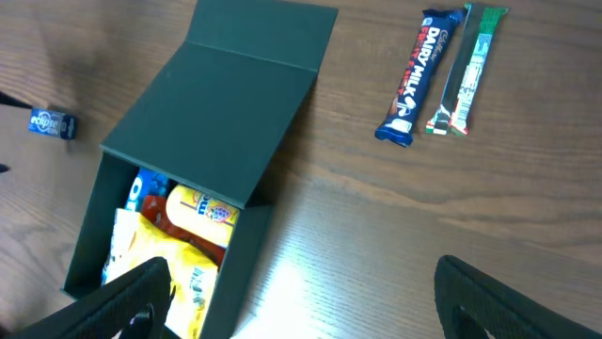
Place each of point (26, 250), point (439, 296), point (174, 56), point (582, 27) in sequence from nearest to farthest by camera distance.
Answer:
1. point (439, 296)
2. point (582, 27)
3. point (174, 56)
4. point (26, 250)

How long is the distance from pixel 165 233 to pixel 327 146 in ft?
0.73

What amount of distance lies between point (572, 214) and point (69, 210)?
644 millimetres

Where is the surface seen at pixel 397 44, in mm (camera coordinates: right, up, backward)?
(109, 136, -335)

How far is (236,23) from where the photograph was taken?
39.8 cm

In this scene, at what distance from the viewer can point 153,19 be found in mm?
442

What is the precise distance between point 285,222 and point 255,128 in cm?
11.7

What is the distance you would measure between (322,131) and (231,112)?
0.347 feet

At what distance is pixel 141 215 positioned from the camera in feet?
1.19

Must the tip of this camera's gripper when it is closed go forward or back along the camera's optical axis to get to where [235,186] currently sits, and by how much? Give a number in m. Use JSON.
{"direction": "forward", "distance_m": 0.207}

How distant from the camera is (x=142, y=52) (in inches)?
17.53

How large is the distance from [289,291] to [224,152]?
0.18 m

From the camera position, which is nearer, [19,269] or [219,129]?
[219,129]

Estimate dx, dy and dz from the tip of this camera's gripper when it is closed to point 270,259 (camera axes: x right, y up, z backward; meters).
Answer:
(-0.033, -0.076, -0.274)

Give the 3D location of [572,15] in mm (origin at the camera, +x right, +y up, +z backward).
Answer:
(259, 144, -287)

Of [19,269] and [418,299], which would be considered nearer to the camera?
[418,299]

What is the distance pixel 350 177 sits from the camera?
344mm

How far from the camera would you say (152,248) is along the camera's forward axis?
1.130ft

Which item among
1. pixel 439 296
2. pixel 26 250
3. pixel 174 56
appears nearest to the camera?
pixel 439 296

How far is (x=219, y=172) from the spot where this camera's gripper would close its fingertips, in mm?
233

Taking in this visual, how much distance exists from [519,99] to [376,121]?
0.14 meters

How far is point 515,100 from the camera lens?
0.30 meters

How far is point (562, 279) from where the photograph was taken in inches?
10.97

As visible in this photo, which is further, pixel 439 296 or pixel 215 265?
pixel 215 265

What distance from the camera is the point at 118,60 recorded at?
18.08 inches

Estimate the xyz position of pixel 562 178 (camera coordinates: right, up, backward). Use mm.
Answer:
(247, -10, -282)

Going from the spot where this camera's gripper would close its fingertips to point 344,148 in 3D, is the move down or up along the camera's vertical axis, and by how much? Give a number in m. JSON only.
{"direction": "up", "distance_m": 0.057}
